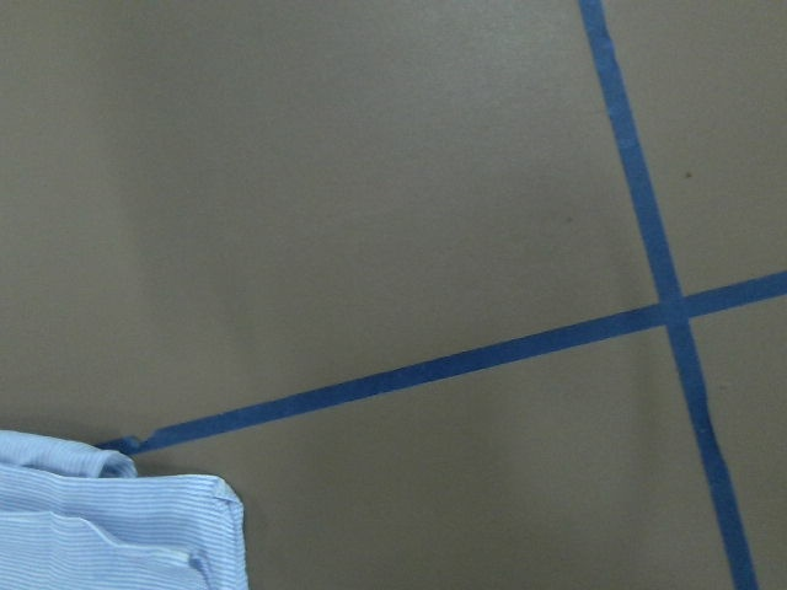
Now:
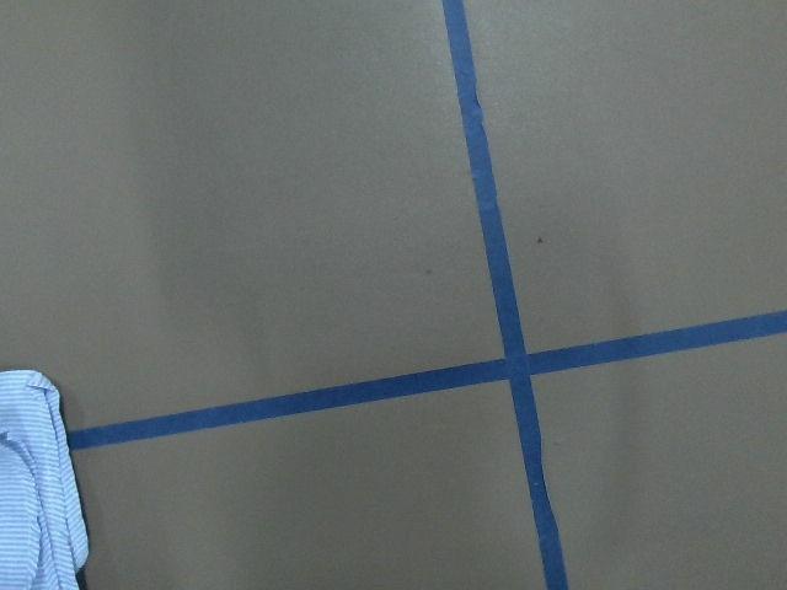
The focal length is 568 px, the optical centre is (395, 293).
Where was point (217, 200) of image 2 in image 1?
[337, 165]
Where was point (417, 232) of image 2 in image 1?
[553, 179]
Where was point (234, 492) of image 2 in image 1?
[382, 461]
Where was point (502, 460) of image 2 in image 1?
[664, 409]
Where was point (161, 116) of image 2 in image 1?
[271, 82]
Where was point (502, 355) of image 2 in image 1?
[656, 300]
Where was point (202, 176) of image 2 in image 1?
[319, 141]
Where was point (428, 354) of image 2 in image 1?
[575, 305]
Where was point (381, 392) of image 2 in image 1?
[528, 348]
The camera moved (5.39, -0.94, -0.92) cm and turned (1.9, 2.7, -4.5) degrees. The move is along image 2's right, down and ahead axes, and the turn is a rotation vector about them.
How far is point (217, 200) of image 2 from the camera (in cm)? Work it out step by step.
In image 1: (337, 165)
Lens distortion: small
With the camera's turn undone = (337, 165) rotated by (-1.9, -2.7, 4.5) degrees = (320, 179)
Parallax in x = 320 - 217 = 103 px
Pixels from centre = 320 - 395 = -75 px
Depth = (focal length * move right - pixels from centre * move ahead) / parallax = (568 * 5.39 - (-75) * (-0.92)) / 103 = (3061.52 - 69) / 103 = 2992.52 / 103 = 29.1 cm
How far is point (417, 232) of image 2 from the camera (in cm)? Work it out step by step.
In image 1: (553, 179)
Lens distortion: small
With the camera's turn undone = (553, 179) rotated by (-1.9, -2.7, 4.5) degrees = (531, 211)
Parallax in x = 531 - 417 = 114 px
Pixels from centre = 531 - 395 = 136 px
Depth = (focal length * move right - pixels from centre * move ahead) / parallax = (568 * 5.39 - 136 * (-0.92)) / 114 = (3061.52 - (-125.12)) / 114 = 3186.64 / 114 = 28.0 cm
